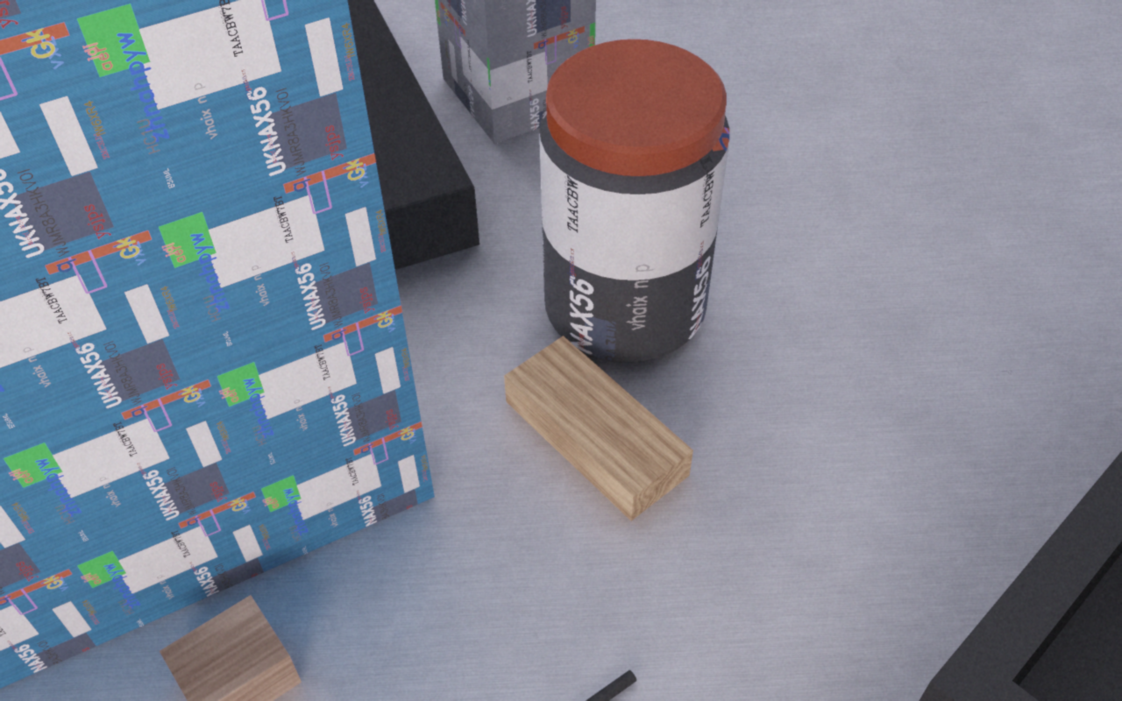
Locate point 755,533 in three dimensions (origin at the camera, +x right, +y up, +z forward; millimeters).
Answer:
(82, -77, 481)

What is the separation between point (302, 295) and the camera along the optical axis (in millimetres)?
370

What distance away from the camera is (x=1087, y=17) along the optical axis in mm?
710

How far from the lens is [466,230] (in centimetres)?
57.7

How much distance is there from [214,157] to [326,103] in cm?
3.4

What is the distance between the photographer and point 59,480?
1.234 feet

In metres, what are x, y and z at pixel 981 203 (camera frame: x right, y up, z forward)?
(0.222, 0.078, 0.606)

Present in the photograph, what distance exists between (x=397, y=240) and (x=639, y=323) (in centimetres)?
13.3

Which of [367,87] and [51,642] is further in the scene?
[367,87]

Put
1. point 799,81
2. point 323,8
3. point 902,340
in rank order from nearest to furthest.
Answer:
1. point 323,8
2. point 902,340
3. point 799,81

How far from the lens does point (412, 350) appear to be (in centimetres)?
54.6

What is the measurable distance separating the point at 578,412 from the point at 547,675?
11.4 centimetres

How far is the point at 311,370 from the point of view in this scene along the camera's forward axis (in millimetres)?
398

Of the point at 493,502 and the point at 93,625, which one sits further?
the point at 493,502

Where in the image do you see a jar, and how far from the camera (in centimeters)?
(631, 196), 45.2 centimeters

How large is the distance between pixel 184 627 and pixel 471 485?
12.9 cm

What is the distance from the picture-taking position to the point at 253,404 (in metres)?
0.396

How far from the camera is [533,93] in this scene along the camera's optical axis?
0.626 meters
